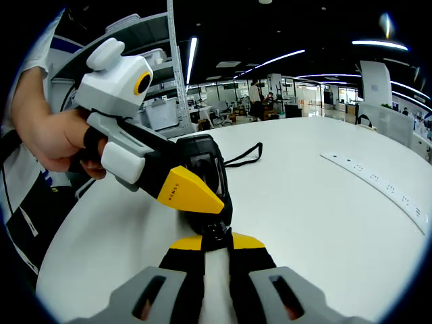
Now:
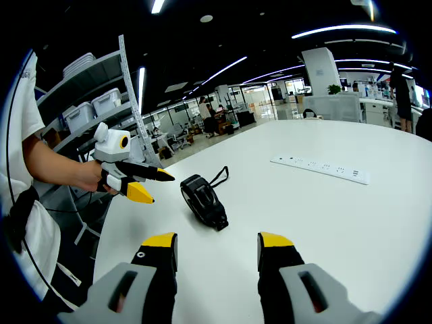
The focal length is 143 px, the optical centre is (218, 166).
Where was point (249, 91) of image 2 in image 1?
[301, 87]
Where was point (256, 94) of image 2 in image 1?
[307, 92]
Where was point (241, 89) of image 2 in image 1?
[294, 83]
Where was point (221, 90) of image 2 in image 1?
[273, 79]
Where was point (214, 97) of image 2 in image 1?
[266, 84]
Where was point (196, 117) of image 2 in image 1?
[244, 99]
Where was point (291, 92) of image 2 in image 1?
[342, 100]
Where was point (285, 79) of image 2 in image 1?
[339, 86]
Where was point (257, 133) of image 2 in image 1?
[306, 123]
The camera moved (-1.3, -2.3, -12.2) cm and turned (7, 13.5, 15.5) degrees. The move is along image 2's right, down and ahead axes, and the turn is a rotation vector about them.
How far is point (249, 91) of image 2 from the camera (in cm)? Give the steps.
In image 1: (301, 87)
Lens distortion: too large to triangulate
Estimated depth ≈ 496.1 cm
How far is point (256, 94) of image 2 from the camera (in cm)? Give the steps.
In image 1: (307, 92)
Lens distortion: too large to triangulate
Estimated depth ≈ 498.2 cm
